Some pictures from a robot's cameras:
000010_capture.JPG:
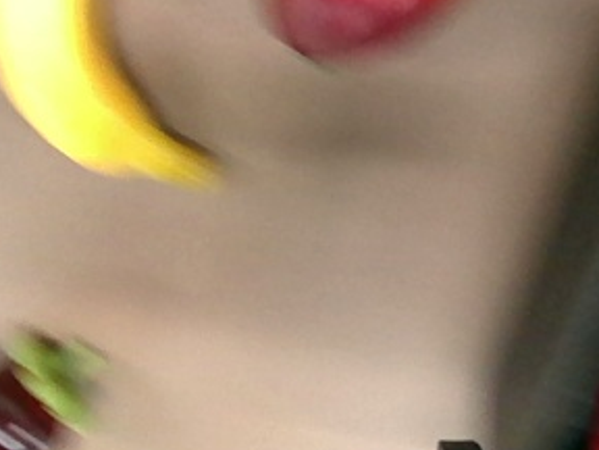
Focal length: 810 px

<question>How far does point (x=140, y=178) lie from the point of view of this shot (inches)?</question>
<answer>13.9 in</answer>
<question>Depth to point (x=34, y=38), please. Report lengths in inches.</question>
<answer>11.0 in</answer>
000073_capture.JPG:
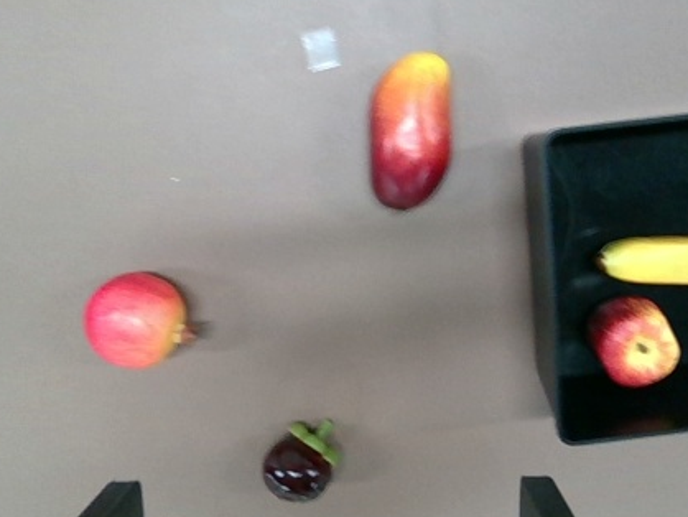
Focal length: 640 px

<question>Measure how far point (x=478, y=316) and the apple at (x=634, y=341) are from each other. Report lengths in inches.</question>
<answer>5.1 in</answer>
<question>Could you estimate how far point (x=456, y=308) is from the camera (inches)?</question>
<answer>22.1 in</answer>
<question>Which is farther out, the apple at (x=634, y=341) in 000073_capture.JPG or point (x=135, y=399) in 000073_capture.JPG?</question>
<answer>point (x=135, y=399) in 000073_capture.JPG</answer>
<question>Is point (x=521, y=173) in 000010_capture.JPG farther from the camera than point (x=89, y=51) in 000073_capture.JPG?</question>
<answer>no</answer>
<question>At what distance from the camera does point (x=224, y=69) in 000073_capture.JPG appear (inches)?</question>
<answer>20.4 in</answer>
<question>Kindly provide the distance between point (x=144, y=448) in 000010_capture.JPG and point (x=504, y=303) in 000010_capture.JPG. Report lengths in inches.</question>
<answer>8.5 in</answer>
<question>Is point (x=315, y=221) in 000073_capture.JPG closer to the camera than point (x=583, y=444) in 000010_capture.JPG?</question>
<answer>no</answer>
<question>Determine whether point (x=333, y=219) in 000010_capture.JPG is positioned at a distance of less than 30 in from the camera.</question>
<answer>yes</answer>
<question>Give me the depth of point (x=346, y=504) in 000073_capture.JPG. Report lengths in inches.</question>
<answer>24.1 in</answer>
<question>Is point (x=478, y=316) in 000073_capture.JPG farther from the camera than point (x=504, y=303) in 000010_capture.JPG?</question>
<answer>yes</answer>
